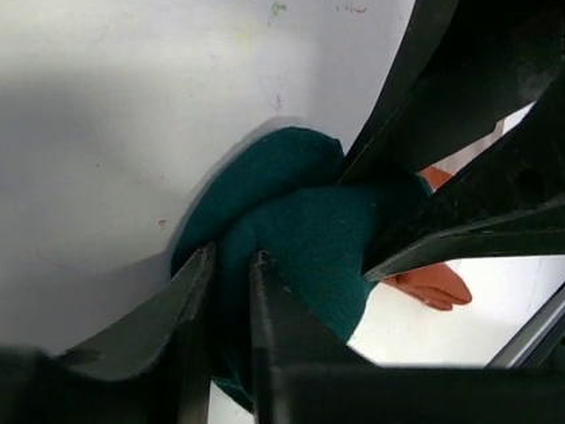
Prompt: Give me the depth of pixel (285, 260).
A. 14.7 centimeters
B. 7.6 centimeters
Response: A

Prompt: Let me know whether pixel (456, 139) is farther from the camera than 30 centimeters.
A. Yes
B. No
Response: B

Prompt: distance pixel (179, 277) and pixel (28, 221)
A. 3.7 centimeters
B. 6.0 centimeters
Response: A

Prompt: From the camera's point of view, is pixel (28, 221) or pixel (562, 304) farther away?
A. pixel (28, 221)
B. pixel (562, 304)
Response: B

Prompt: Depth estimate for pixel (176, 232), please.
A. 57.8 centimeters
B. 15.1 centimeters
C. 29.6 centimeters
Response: B

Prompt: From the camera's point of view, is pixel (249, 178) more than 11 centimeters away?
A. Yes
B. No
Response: A

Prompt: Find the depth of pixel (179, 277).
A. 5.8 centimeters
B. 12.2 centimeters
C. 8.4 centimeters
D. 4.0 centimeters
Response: B

